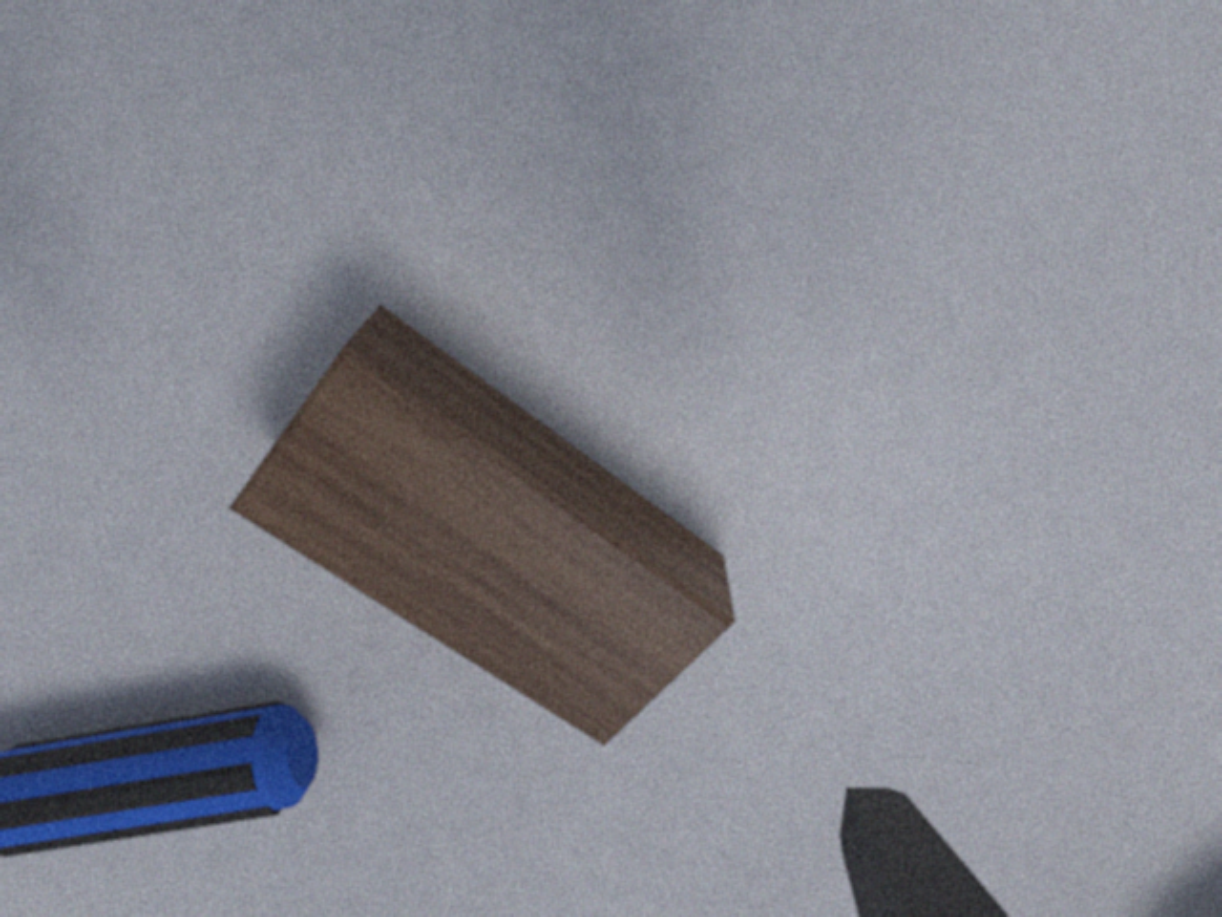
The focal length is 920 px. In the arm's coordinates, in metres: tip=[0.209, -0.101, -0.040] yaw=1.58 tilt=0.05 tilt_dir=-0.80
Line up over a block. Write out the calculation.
Block: at (487, 532)
Spot straight below the gripper: (449, 570)
Offset right in the image ≈ 0.007 m
Offset up in the image ≈ 0.007 m
Image right, in the arm's axes = (cos(yaw), sin(yaw)) = (cos(1.58), sin(1.58)) = (-0.009, 1.000)
Image up, in the arm's axes = (-sin(yaw), cos(yaw)) = (-1.000, -0.009)
Move = offset right * image right + offset up * image up = 0.007 * (-0.009, 1.000) + 0.007 * (-1.000, -0.009) = (-0.007, 0.007) m
Target = tip + move = (0.209, -0.101) + (-0.007, 0.007) = (0.202, -0.094) m
Distance to move = sqrt((-0.007)^2 + 0.007^2) = 0.010 m
Lined up before the move (within 0.02 m)? 0.010 < 0.02, so yes
